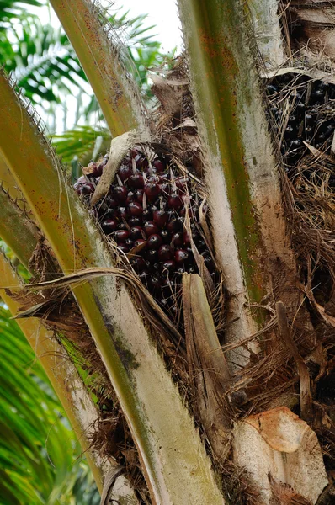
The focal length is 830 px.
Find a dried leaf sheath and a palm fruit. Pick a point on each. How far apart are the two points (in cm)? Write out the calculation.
Dried leaf sheath: pixel (206, 366), depth ≈ 131.4 cm
Palm fruit: pixel (151, 220), depth ≈ 140.4 cm
Difference in the image plane ≈ 25.3 cm
Depth difference = 140.4 − 131.4 = 9.0 cm
Straight-line distance = √(difference in the image plane² + depth difference²) = √(25.3² + 9.0²) = 26.9 cm
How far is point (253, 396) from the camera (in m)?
1.32
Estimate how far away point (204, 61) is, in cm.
128.8
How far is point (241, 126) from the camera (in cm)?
132.1
